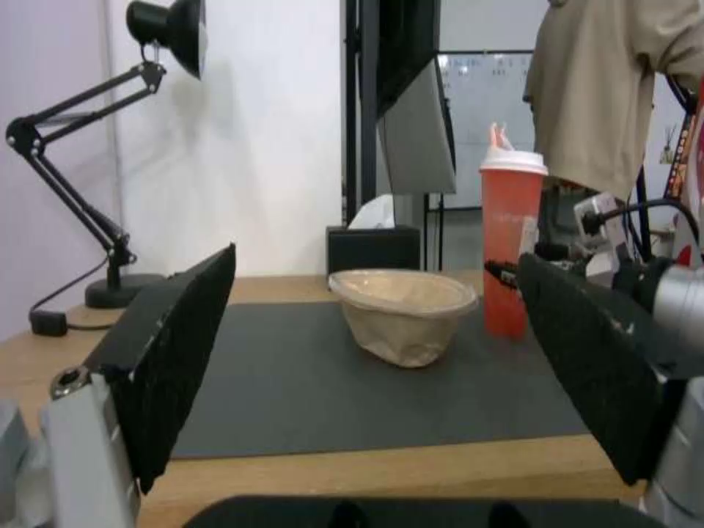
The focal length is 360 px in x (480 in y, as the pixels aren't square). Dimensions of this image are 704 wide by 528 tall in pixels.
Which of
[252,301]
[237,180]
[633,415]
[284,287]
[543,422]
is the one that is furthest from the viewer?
[237,180]

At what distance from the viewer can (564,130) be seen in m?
1.246

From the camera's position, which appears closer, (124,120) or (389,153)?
(124,120)

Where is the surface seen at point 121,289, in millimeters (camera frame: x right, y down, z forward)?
(-430, 34, 662)

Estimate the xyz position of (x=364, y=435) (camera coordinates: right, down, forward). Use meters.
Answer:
(0.012, 0.116, 0.322)

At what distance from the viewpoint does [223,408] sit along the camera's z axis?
357mm

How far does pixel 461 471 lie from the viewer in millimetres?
288

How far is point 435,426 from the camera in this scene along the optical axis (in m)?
0.334

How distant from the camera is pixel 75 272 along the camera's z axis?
0.824 m

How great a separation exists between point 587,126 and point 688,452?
4.641ft

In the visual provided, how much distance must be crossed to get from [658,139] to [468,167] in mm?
1585

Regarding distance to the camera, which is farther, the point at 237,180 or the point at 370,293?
the point at 237,180

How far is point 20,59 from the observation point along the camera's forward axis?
77.5 centimetres

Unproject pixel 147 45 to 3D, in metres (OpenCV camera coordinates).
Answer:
(-0.396, -0.322, 0.685)

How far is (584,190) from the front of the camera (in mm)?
1265

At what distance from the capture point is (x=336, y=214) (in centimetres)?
89.6

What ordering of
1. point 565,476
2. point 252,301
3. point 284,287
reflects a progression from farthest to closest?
point 284,287 → point 252,301 → point 565,476

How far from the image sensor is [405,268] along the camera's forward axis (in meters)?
0.760

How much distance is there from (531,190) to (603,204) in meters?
0.083

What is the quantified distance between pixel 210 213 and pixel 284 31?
375 millimetres

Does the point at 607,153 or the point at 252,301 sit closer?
the point at 252,301

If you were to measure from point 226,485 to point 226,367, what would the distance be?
0.172 metres

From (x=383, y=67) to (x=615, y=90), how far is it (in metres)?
0.810
